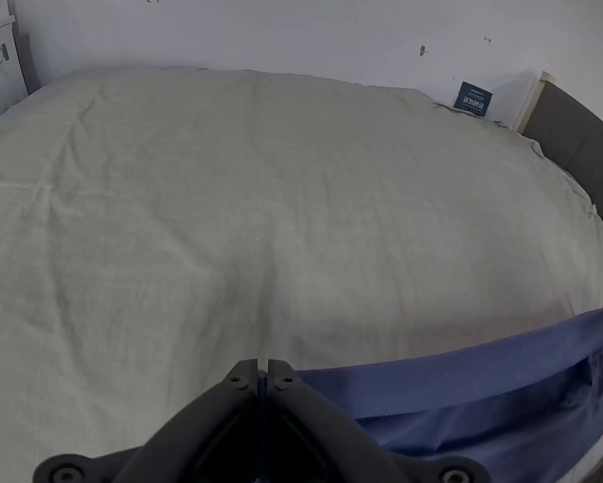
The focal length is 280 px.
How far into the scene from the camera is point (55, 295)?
8.69 inches

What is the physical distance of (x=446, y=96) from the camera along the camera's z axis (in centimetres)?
97.0

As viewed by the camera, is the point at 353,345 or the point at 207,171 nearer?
the point at 353,345

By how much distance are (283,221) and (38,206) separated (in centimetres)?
36.9

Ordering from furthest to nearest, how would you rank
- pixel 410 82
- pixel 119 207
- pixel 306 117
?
pixel 410 82 → pixel 306 117 → pixel 119 207

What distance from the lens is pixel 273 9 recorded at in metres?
0.72

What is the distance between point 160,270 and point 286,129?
1.211 feet

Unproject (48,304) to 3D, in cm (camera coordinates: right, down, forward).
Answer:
(-27.0, 7.1, 21.2)

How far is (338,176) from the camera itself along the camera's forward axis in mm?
436

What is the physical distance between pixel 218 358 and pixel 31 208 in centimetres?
36.3

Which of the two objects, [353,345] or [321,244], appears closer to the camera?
[353,345]

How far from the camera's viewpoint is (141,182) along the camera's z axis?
352 millimetres

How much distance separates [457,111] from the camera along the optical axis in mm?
915

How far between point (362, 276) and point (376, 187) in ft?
0.58

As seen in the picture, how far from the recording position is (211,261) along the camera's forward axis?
0.29 m

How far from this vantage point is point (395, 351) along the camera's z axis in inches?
10.56

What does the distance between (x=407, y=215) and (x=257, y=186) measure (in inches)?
8.90

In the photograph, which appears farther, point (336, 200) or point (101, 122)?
point (101, 122)

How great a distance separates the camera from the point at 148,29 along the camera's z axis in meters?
0.71

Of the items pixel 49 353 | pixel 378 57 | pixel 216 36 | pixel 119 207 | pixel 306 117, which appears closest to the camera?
pixel 49 353

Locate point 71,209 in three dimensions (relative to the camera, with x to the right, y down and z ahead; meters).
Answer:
(-0.316, -0.046, 0.297)

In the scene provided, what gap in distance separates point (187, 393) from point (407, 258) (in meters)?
0.30

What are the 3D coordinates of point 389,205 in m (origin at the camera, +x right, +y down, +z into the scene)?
(0.133, -0.054, 0.412)
